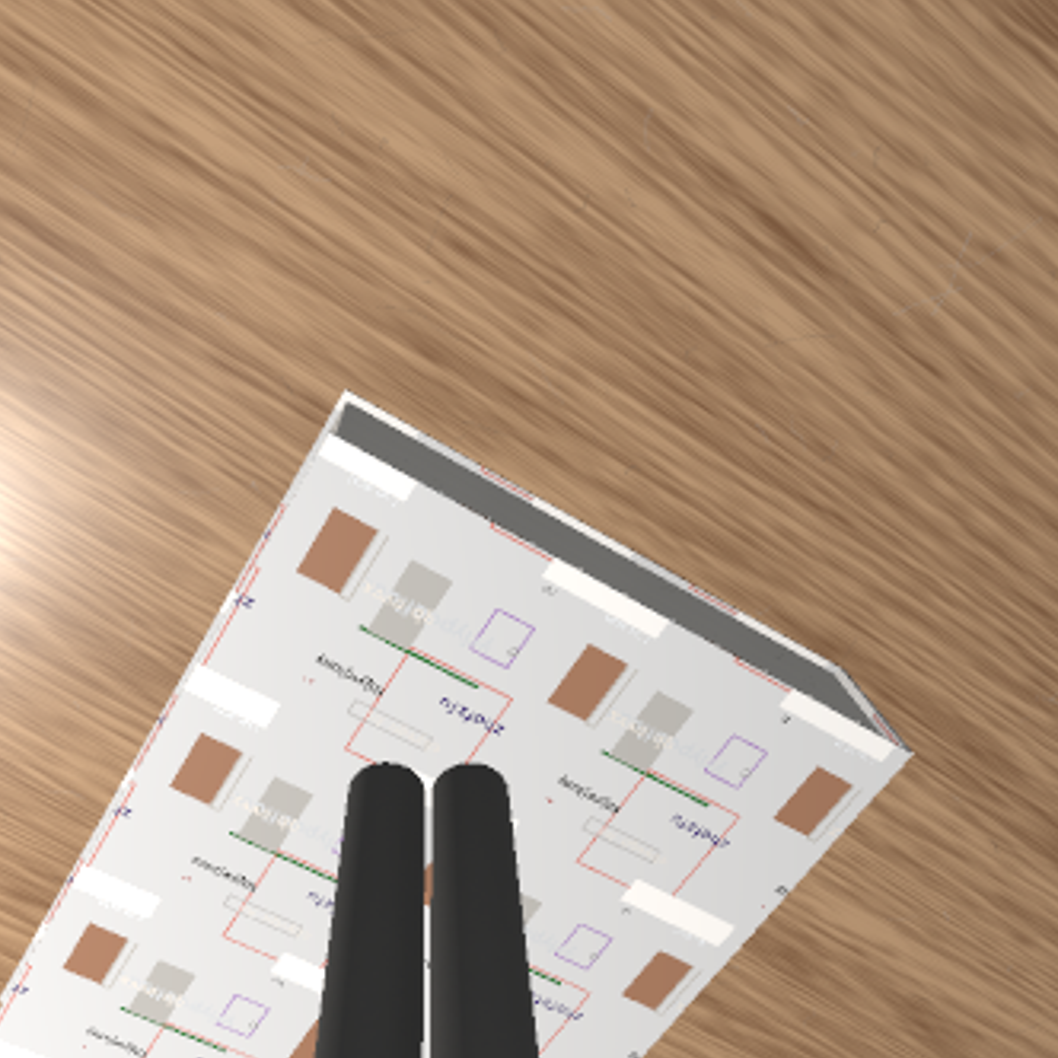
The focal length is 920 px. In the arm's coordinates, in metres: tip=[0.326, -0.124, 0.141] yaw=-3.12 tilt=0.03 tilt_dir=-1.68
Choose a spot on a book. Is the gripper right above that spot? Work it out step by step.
Book: pixel (425, 677)
Spot straight below the gripper: (428, 613)
Gap right in the picture ~ 0.000 m
Gap up in the picture ~ -0.014 m
Picture right, in the arm's axes = (cos(yaw), sin(yaw)) = (cos(-3.12), sin(-3.12)) = (-1.000, -0.022)
Picture up, in the arm's axes = (-sin(yaw), cos(yaw)) = (0.022, -1.000)
Move = gap right * picture right + gap up * picture up = 0.000 * (-1.000, -0.022) + (-0.014) * (0.022, -1.000) = (0.000, 0.014) m
Target = tip + move = (0.326, -0.124) + (0.000, 0.014) = (0.326, -0.110) m
Distance to move = sqrt(0.000**2 + 0.014**2) = 0.014 m
Lined up (within 0.02 m)? 0.014 < 0.02, so yes
